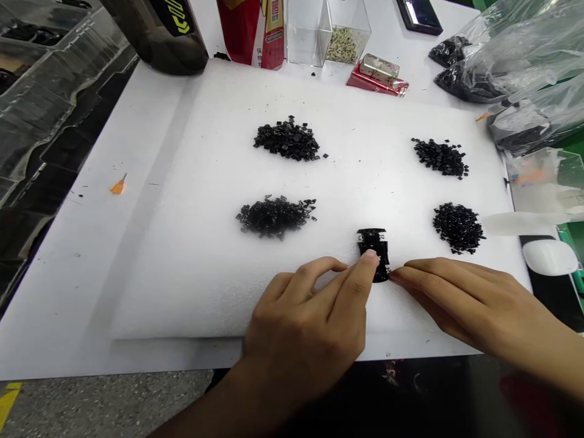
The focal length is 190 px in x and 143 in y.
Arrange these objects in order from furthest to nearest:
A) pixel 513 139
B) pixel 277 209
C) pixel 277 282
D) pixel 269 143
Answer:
pixel 513 139, pixel 269 143, pixel 277 209, pixel 277 282

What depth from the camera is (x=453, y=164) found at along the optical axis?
222 mm

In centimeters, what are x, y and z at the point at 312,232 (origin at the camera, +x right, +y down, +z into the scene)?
(2.2, 1.8, 19.1)

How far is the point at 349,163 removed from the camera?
218 millimetres

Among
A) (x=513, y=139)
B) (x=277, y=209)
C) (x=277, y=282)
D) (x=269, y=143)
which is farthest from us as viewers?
(x=513, y=139)

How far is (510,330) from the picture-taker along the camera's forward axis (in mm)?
100

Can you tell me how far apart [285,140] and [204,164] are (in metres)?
0.090

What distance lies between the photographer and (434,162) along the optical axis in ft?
0.727

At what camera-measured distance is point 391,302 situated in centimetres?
17.6

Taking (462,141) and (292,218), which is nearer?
(292,218)

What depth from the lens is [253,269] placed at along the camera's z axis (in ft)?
0.587

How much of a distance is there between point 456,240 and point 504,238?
8.0 centimetres

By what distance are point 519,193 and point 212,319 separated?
17.40 inches

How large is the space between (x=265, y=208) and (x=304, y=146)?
0.106m

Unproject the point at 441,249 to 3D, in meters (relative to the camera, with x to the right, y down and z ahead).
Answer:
(0.171, 0.046, 0.197)

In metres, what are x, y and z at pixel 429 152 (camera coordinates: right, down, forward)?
(0.178, -0.114, 0.224)

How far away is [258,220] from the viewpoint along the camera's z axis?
0.183 m

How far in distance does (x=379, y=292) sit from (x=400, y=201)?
0.440 feet

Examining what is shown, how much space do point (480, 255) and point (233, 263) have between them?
27.0 cm

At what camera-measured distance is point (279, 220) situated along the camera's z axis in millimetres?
183

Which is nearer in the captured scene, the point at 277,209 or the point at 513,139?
the point at 277,209

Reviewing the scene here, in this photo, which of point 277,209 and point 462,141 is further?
point 462,141

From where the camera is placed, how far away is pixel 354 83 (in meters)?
0.269
